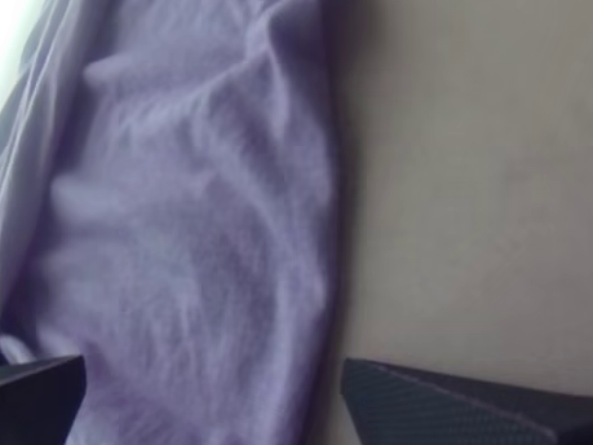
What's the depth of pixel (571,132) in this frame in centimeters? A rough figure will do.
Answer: 10
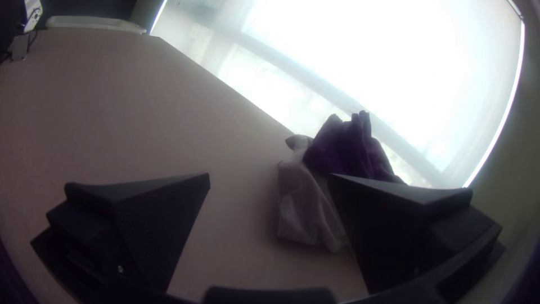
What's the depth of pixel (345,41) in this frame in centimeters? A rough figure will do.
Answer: 62
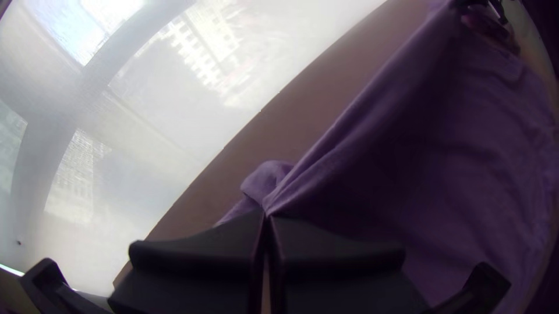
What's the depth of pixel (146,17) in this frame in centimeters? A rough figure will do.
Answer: 21
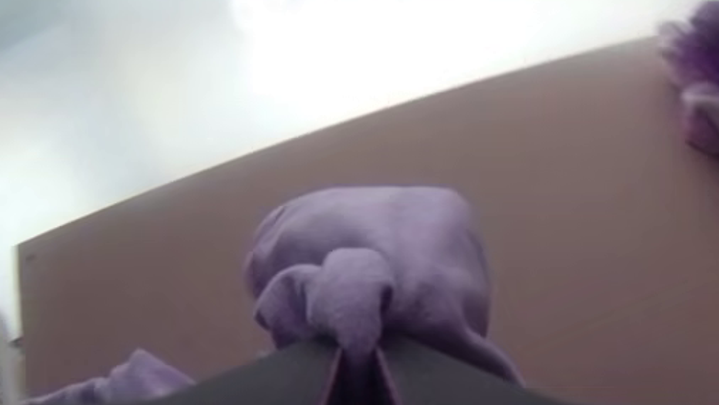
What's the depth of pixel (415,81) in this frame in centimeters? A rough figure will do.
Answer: 78
